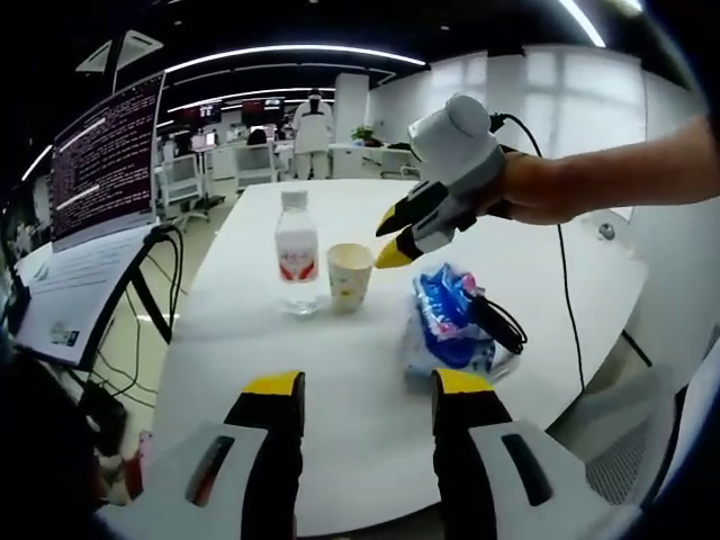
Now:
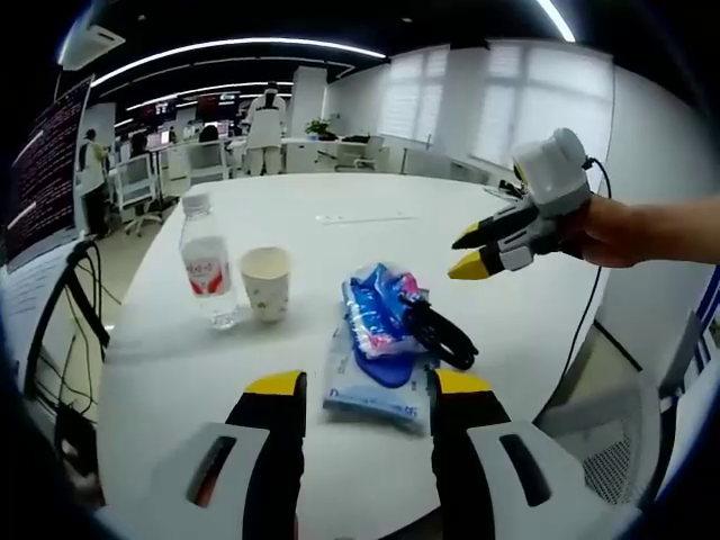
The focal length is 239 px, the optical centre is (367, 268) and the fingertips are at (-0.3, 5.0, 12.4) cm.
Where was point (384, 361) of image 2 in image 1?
[450, 345]
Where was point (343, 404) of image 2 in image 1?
[421, 376]
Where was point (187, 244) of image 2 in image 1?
[282, 234]
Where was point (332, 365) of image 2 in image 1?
[407, 345]
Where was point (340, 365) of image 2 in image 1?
[414, 345]
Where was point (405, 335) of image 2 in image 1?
[470, 323]
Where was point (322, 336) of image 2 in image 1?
[398, 322]
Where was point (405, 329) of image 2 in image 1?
[469, 318]
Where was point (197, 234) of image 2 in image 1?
[292, 226]
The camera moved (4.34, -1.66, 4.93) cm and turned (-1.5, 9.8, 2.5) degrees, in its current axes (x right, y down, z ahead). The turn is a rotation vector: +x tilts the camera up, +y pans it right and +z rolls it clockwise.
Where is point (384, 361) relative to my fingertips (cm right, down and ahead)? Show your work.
Same point in image 1: (450, 345)
Lens distortion: small
With the camera's turn undone = (450, 345) rotated by (1.5, -9.8, -2.5) degrees = (409, 332)
Parallax in y = 332 - 361 = -29 px
Pixels from centre = 332 - 268 = 64 px
Depth = (focal length · move down - pixels from centre · move ahead) / parallax = (239 · (-1.66) - 64 · 4.93) / (-29) = (-396.74 - 315.52) / (-29) = -712.26 / (-29) = 24.6 cm
Right of the camera ≈ 1.8 cm
Down from the camera ≈ 10.1 cm
From the fingertips = (right, down, depth) - fingertips = (1.8, 10.1, 24.6) - (-0.3, 5.0, 12.4) = (2.1, 5.1, 12.2) cm
If I closed now, would that point be between the fingertips? no
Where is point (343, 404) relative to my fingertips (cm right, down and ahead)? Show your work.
Same point in image 1: (421, 376)
Lens distortion: too large to triangulate
Depth ≈ 19.1 cm
Right of the camera ≈ -2.2 cm
Down from the camera ≈ 12.3 cm
From the fingertips = (right, down, depth) - fingertips = (-2.2, 12.3, 19.1) - (-0.3, 5.0, 12.4) = (-1.9, 7.3, 6.7) cm
If I closed now, would that point be between the fingertips? no
